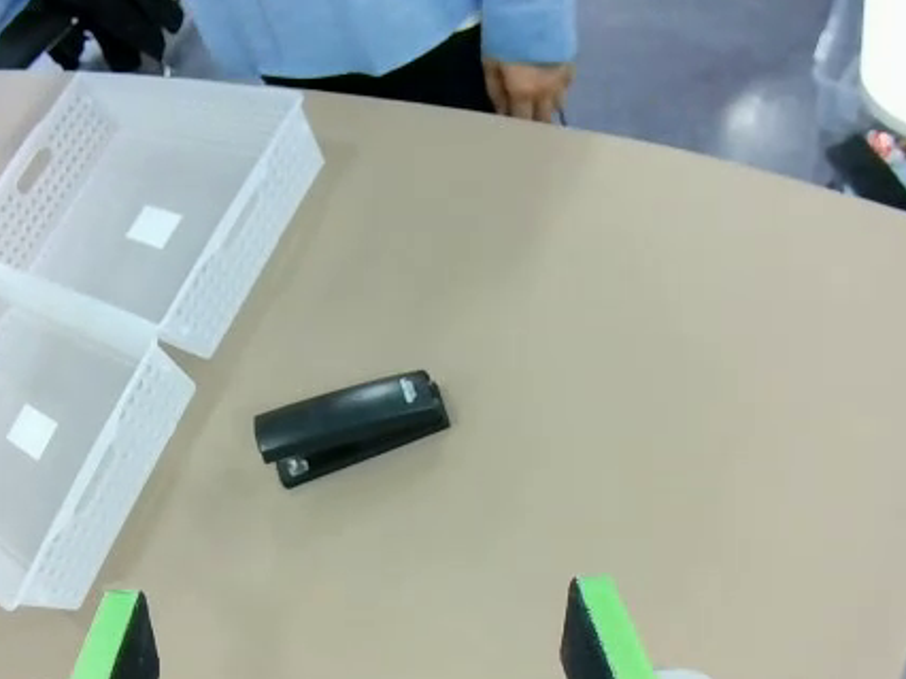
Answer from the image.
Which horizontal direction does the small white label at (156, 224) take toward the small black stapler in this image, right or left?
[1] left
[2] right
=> [2] right
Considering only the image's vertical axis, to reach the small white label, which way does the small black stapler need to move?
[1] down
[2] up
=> [2] up
